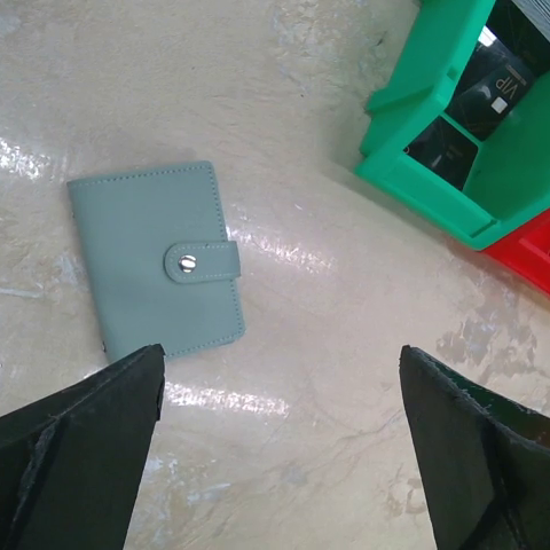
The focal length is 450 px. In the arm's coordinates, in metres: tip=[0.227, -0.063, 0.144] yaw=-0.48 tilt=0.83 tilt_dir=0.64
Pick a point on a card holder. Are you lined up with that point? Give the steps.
Card holder: pixel (162, 260)
Spot straight below the gripper: (198, 300)
Offset right in the image ≈ -0.020 m
Offset up in the image ≈ 0.022 m
Image right, in the arm's axes = (cos(yaw), sin(yaw)) = (cos(-0.48), sin(-0.48)) = (0.887, -0.462)
Image up, in the arm's axes = (-sin(yaw), cos(yaw)) = (0.462, 0.887)
Move = offset right × image right + offset up × image up = -0.020 × (0.887, -0.462) + 0.022 × (0.462, 0.887) = (-0.008, 0.029) m
Target = tip + move = (0.227, -0.063) + (-0.008, 0.029) = (0.219, -0.034) m
Distance to move = √((-0.008)² + 0.029²) = 0.030 m
Lined up (within 0.02 m)? 0.030 ≥ 0.02, so no
